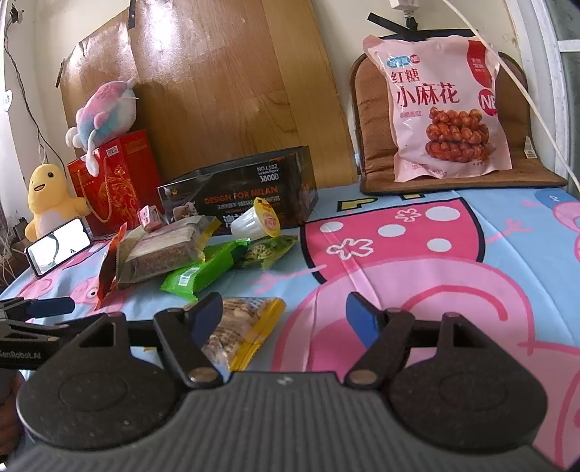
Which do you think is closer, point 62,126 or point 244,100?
point 244,100

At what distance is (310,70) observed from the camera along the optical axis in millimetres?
412

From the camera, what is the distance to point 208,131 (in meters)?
0.518

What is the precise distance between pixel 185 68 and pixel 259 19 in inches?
7.19

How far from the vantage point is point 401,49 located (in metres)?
0.304

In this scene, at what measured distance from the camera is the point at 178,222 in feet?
0.941

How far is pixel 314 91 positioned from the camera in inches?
17.07

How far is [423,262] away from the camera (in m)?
0.198

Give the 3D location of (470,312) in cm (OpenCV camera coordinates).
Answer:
(12.1, 5.1, 13.8)

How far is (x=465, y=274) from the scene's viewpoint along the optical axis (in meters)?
0.168

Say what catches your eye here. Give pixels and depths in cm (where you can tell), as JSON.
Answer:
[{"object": "cracker pack", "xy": [243, 326], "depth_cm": 15.6}, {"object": "big pink snack bag", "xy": [446, 108], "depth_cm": 30.5}, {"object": "brown cushion", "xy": [514, 170]}, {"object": "white jelly cup", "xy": [255, 221], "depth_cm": 27.8}]

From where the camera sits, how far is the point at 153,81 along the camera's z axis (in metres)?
0.487

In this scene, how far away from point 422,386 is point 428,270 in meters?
0.161

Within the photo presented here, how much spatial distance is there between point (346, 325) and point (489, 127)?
1.218 ft

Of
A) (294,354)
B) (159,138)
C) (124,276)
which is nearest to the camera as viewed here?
(294,354)

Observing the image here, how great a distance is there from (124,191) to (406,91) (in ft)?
1.809

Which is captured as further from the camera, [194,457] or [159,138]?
[159,138]

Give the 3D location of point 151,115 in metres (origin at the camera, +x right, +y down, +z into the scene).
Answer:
(-0.300, -0.267, 0.527)
